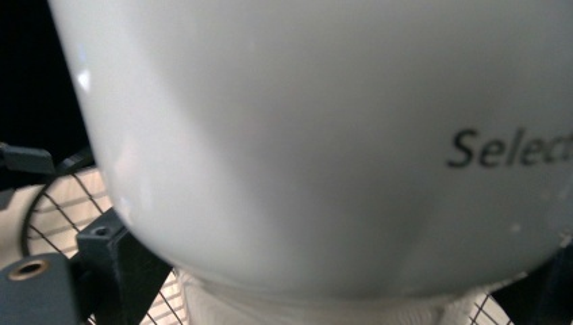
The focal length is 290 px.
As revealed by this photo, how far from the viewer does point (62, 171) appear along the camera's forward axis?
370mm

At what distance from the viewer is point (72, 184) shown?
389mm

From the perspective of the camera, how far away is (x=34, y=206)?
359 mm

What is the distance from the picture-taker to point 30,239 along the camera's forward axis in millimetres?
315

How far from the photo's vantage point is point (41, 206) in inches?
14.11

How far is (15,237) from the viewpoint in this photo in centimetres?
31.9
